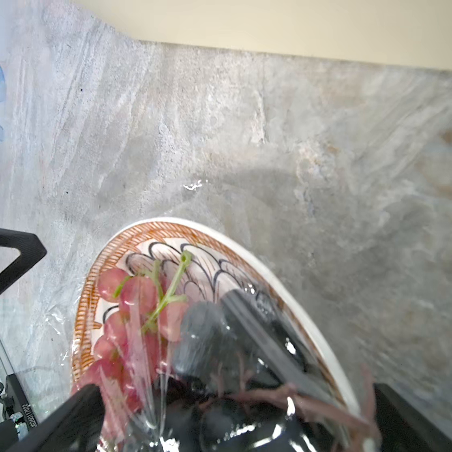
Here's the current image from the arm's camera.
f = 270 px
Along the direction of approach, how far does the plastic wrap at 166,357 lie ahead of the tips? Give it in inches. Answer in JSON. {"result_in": 1.1}
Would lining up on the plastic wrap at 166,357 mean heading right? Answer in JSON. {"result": false}
